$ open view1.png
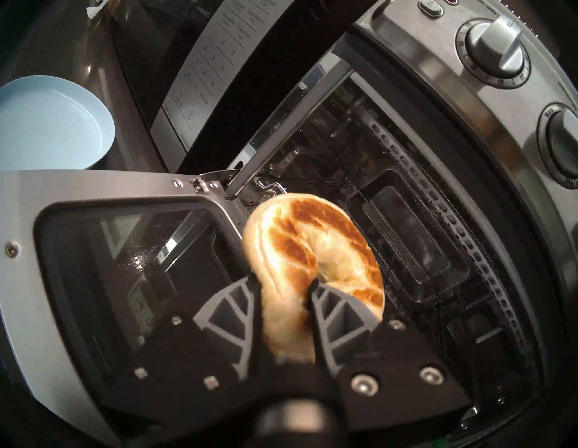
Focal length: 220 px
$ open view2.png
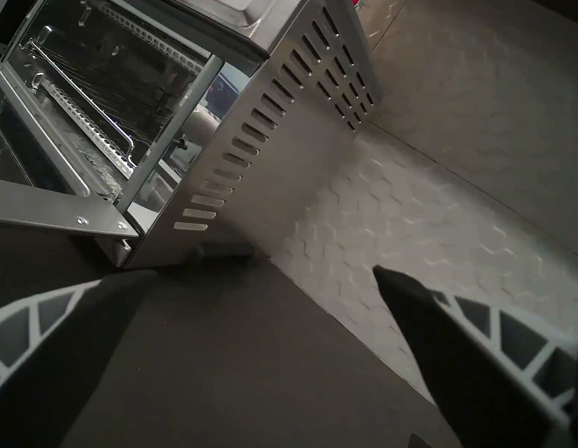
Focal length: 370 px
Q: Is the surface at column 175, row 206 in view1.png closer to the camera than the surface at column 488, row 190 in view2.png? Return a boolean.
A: True
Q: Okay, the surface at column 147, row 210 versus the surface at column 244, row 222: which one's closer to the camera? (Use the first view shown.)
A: surface at column 147, row 210
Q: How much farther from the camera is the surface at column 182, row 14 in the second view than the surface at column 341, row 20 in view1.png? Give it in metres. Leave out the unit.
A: 0.137
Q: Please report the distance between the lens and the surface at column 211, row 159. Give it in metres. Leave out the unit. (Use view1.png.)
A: 0.244
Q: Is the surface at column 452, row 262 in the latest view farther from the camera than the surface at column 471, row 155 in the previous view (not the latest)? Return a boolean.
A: True
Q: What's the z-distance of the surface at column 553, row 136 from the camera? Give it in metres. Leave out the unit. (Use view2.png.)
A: 0.500
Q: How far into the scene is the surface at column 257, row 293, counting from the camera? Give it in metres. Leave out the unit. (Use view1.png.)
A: 0.091
